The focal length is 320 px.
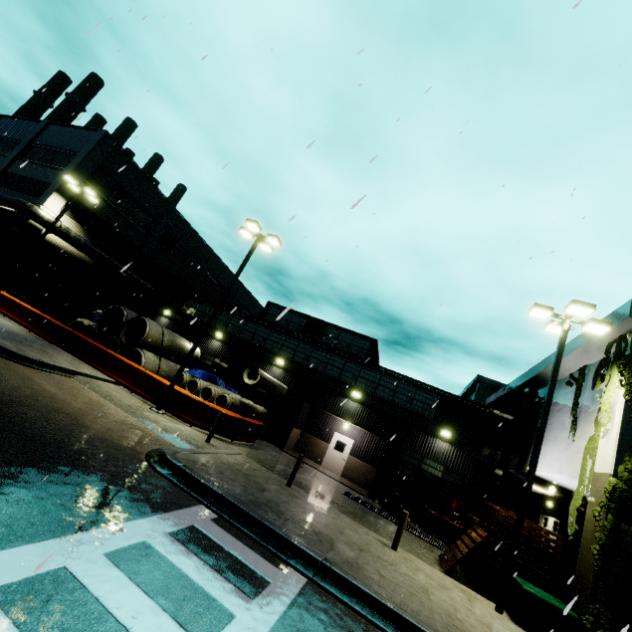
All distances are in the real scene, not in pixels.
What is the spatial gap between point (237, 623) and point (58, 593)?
2257 millimetres

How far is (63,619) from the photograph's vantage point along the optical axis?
127 inches

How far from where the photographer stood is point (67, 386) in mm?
11782

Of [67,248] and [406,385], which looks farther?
[67,248]

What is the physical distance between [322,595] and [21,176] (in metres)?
34.3

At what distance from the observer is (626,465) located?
9.58 m

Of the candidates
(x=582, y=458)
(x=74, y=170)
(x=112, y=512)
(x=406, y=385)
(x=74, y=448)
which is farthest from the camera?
(x=74, y=170)

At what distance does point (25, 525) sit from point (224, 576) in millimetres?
2958

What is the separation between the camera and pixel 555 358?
37.3 ft

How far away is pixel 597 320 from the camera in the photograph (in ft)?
37.2

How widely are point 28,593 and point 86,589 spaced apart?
1.90 feet

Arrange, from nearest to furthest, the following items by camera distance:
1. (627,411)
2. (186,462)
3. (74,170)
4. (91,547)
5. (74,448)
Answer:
(91,547) → (74,448) → (186,462) → (627,411) → (74,170)

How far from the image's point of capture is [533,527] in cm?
1079

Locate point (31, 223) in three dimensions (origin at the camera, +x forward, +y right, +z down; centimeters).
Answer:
(2216, -1985, -640)

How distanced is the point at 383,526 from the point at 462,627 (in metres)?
7.06

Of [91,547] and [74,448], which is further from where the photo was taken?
[74,448]

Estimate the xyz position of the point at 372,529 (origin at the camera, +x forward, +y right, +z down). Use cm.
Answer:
(1213, 216, 819)

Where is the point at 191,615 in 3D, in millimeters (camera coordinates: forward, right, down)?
(4076, -1602, 3859)

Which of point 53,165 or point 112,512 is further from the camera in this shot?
point 53,165

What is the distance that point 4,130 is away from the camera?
95.7 ft

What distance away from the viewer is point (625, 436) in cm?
991

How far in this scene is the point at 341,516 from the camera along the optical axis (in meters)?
11.3

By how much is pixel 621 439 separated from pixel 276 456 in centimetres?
1470
